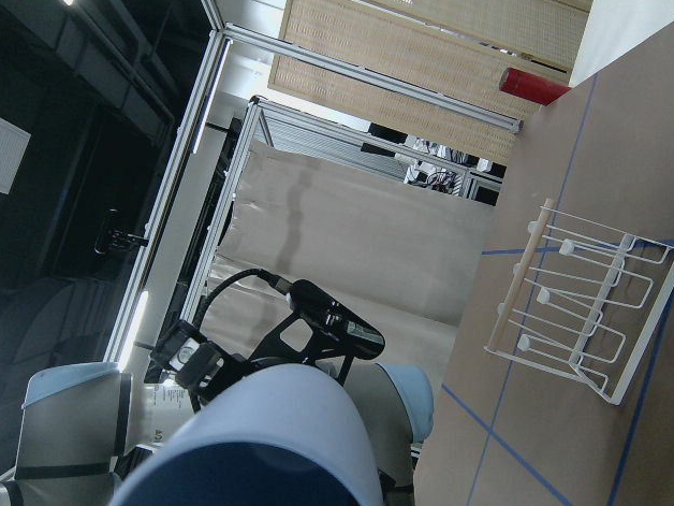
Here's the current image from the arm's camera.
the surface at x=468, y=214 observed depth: 202.0 centimetres
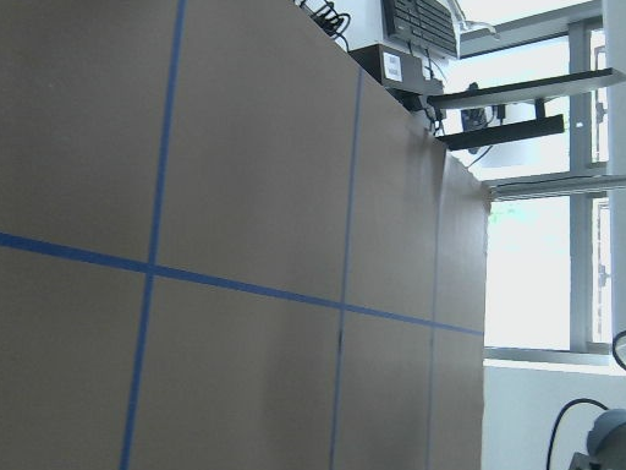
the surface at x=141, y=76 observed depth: 58.5 centimetres
